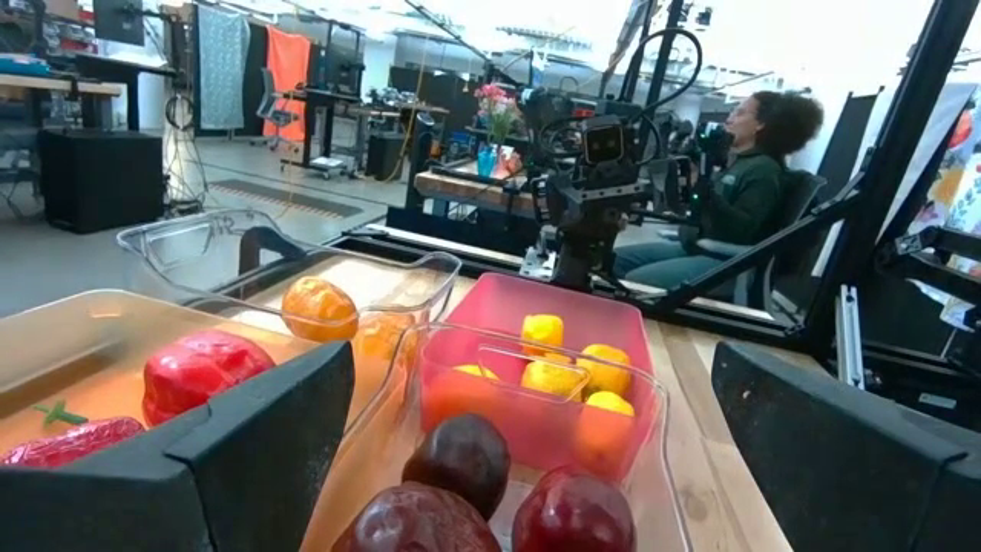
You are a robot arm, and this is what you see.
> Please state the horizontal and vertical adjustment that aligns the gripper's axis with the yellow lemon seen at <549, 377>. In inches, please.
Right by 1.4 inches and down by 6.4 inches.
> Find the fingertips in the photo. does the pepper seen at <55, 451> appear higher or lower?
Lower.
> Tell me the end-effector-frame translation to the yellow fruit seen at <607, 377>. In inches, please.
Right by 3.6 inches, down by 7.0 inches and forward by 11.5 inches.
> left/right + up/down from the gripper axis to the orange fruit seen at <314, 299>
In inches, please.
Left by 7.0 inches and down by 4.7 inches.
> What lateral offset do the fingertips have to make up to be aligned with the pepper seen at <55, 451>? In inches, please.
Left by 8.5 inches.
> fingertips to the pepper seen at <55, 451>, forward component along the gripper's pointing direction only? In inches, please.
3.6 inches.
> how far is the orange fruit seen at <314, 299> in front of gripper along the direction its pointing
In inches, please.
13.0 inches.
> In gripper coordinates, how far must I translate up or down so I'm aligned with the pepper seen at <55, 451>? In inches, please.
Down by 3.9 inches.
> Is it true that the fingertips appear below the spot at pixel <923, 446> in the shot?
No.
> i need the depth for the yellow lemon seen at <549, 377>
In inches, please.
16.2 inches.
